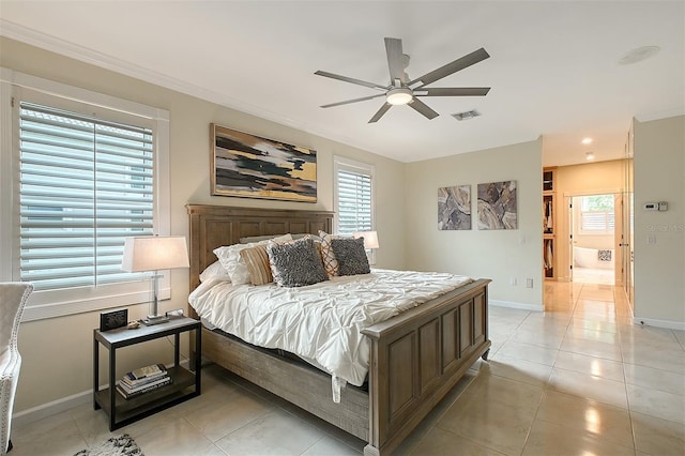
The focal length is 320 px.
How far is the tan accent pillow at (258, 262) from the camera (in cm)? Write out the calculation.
Opposite edges: (252, 246), (260, 285)
True size ≈ 35.2 cm
Apparent size = sqrt((260 - 252)^2 + (285 - 246)^2) = 40 px
Distance = focal length * true size / apparent size = 320 * 35.2 / 40 = 281.6 cm
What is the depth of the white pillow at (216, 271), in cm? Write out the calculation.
Opposite edges: (199, 276), (229, 276)
True size ≈ 28.0 cm
Apparent size = 229 - 199 = 30 px
Distance = focal length * true size / apparent size = 320 * 28.0 / 30 = 298.7 cm
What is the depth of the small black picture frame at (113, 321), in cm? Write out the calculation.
Opposite edges: (99, 322), (128, 317)
True size ≈ 21.8 cm
Apparent size = sqrt((128 - 99)^2 + (322 - 317)^2) = 29 px
Distance = focal length * true size / apparent size = 320 * 21.8 / 29 = 240.6 cm
